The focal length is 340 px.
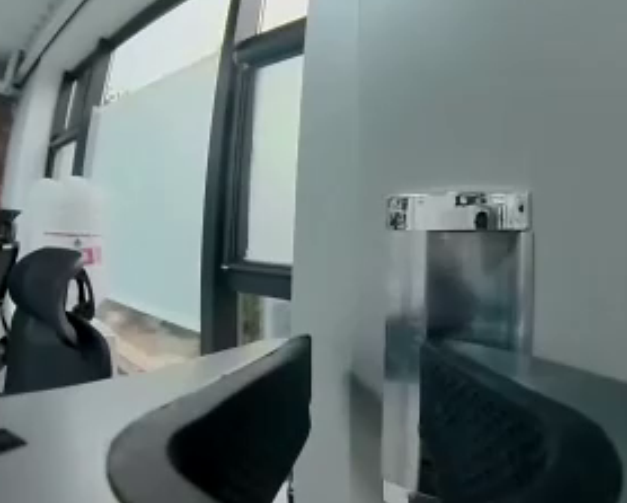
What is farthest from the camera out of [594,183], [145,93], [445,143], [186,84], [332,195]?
[145,93]

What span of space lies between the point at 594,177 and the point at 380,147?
0.222 ft

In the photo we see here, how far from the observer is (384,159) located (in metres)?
0.11

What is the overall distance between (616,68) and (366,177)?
8.7cm

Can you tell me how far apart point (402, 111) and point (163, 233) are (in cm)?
168.4

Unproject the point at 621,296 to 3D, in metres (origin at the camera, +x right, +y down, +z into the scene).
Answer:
(0.080, 0.016, 0.070)

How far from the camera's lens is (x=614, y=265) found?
0.07 metres

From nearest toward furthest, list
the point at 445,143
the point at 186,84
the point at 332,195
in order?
the point at 445,143 < the point at 332,195 < the point at 186,84

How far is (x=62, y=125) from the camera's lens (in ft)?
8.88

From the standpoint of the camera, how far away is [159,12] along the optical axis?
1.73 meters

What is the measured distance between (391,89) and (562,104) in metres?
0.06

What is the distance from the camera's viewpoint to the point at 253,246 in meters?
1.23

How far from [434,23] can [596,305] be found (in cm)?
10.3

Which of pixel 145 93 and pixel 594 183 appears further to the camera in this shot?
pixel 145 93

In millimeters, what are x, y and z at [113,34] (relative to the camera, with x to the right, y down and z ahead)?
(-1585, -1550, 2108)

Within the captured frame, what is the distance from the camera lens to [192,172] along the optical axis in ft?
4.78

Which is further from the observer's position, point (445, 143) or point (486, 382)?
point (445, 143)

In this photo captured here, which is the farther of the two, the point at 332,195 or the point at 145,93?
the point at 145,93

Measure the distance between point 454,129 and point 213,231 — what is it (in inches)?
47.14

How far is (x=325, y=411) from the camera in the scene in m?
0.13

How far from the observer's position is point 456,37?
90 millimetres

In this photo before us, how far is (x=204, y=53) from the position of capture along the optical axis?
4.768ft

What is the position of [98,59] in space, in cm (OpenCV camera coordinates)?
(-172.3, -138.2, 218.2)
